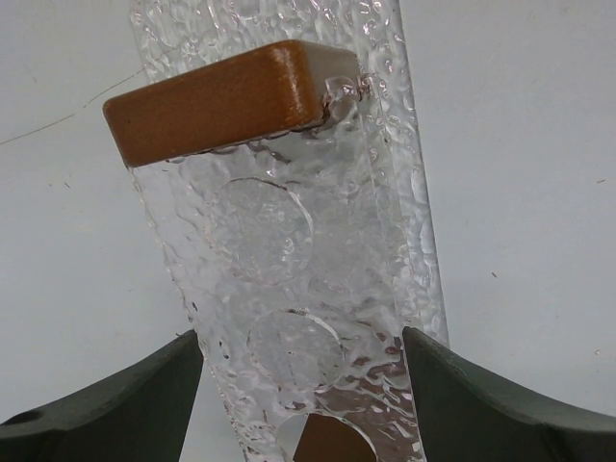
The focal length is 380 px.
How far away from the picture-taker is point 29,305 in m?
0.267

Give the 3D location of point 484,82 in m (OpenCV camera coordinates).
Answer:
(0.058, -0.051, 0.125)

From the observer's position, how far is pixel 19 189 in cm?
21.9

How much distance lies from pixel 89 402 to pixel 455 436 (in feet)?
0.208

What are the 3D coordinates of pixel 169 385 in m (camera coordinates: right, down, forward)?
(-0.030, 0.032, 0.078)

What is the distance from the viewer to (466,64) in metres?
0.124

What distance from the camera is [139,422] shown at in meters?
0.064

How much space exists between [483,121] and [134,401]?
0.131 meters

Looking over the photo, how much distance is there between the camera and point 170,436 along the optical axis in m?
0.079

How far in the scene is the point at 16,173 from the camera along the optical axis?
0.214m

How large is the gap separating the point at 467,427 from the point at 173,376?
5.9cm

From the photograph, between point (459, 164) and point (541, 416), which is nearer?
point (541, 416)

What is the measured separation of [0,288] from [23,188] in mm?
98

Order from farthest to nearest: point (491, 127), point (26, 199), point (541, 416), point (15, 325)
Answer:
point (15, 325) > point (26, 199) > point (491, 127) > point (541, 416)

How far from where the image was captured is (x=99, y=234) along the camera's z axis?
8.49 inches

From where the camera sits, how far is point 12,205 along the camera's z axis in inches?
8.93

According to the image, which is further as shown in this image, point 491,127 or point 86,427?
point 491,127
